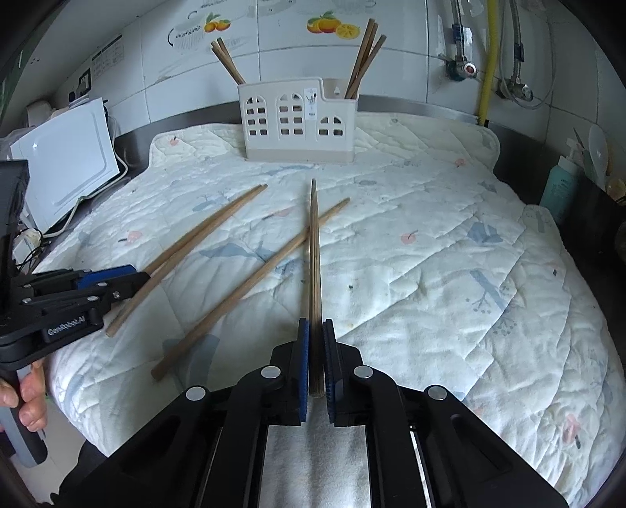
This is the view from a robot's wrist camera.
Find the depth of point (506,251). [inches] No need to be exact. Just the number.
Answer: 7
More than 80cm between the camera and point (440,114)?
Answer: nope
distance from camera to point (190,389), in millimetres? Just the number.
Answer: 62
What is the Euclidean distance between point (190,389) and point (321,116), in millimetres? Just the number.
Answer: 364
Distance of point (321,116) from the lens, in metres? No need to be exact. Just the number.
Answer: 0.31
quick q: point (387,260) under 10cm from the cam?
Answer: nope
